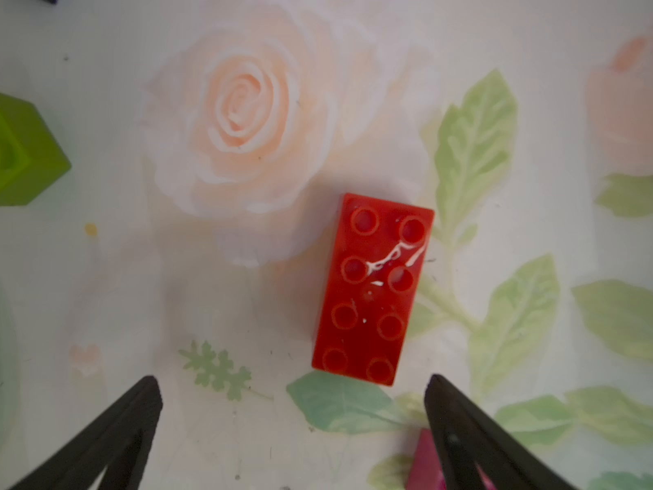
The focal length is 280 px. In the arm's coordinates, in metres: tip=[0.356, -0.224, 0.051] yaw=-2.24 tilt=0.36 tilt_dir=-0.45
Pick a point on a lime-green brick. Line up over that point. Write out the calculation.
Lime-green brick: at (0, 152)
Going straight down, the gripper lands at: (301, 343)
Gap right in the picture ≈ -0.118 m
Gap up in the picture ≈ 0.080 m
Picture right, in the arm's axes = (cos(yaw), sin(yaw)) = (cos(-2.24), sin(-2.24)) = (-0.620, -0.784)
Picture up, in the arm's axes = (-sin(yaw), cos(yaw)) = (0.784, -0.620)
Move = gap right · picture right + gap up · picture up = -0.118 · (-0.620, -0.784) + 0.080 · (0.784, -0.620) = (0.136, 0.043) m
Target = tip + move = (0.356, -0.224) + (0.136, 0.043) = (0.492, -0.181) m
Distance to move = √(0.136² + 0.043²) = 0.143 m
Already lined up (within 0.02 m)? 0.143 ≥ 0.02, so no
